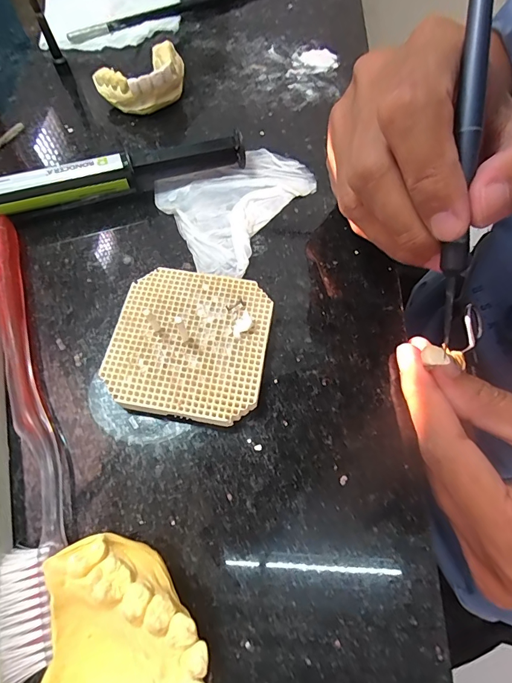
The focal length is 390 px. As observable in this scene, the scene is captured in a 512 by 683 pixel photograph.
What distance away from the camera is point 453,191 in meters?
0.120

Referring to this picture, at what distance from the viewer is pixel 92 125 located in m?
0.236

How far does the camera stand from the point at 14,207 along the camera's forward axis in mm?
192

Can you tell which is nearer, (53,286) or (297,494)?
(297,494)

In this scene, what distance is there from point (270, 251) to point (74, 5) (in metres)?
0.265

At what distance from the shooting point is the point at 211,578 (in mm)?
141

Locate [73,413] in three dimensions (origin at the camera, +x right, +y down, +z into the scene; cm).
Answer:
(-7.6, 3.0, 16.5)

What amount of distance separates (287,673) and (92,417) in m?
0.114

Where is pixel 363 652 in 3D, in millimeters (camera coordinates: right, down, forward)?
(35, 103, 132)

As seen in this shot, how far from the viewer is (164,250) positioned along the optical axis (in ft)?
0.655

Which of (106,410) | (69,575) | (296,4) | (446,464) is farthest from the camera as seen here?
(296,4)

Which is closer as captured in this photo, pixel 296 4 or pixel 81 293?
pixel 81 293

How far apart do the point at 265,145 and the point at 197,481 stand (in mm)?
190

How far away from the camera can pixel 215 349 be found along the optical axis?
0.166 meters

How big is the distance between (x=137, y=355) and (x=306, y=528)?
0.095 meters

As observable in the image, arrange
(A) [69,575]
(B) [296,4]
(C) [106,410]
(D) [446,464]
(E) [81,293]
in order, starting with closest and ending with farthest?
(A) [69,575] < (D) [446,464] < (C) [106,410] < (E) [81,293] < (B) [296,4]

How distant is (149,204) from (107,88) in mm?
84

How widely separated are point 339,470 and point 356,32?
304mm

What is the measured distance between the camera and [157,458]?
158mm

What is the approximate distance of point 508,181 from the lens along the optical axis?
124mm

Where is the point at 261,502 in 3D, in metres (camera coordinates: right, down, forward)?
(0.002, 0.061, 0.151)

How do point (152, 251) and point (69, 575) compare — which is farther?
point (152, 251)

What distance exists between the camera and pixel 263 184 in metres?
0.217
